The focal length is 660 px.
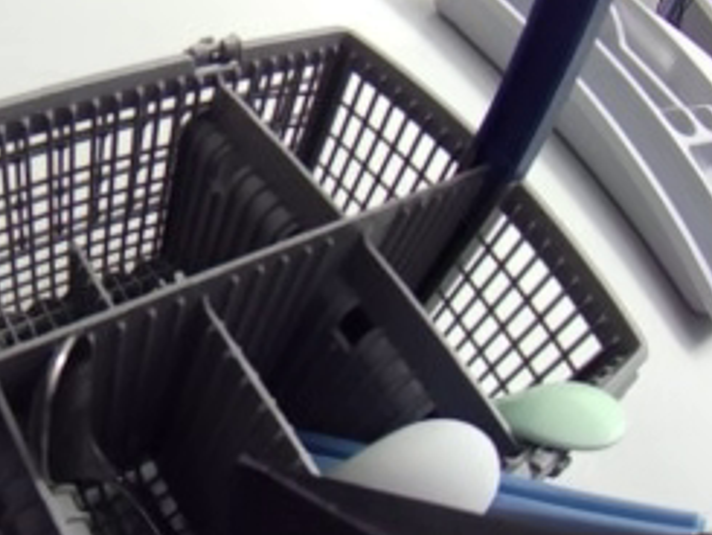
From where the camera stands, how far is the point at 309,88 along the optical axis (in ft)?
0.774

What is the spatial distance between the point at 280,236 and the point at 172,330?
0.057 m

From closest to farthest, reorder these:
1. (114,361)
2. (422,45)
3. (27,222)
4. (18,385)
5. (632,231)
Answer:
(18,385)
(114,361)
(27,222)
(632,231)
(422,45)

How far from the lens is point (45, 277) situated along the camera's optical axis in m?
0.207

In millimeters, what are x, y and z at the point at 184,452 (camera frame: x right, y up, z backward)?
(-49, -55, -184)

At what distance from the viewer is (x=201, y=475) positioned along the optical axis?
0.589ft

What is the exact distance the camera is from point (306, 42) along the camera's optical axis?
0.710 ft

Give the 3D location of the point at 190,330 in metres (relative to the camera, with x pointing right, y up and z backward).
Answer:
(-0.039, -0.015, -0.151)

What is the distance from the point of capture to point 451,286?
0.239 meters

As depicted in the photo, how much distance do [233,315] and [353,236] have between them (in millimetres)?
37

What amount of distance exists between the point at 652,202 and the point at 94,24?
1.244 ft

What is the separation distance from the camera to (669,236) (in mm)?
402

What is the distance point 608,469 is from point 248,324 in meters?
0.228

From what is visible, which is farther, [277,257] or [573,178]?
[573,178]

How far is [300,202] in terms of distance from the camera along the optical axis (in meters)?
0.188

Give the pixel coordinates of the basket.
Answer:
(45, 213)

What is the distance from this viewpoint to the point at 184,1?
428mm

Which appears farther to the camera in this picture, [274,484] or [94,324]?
[94,324]
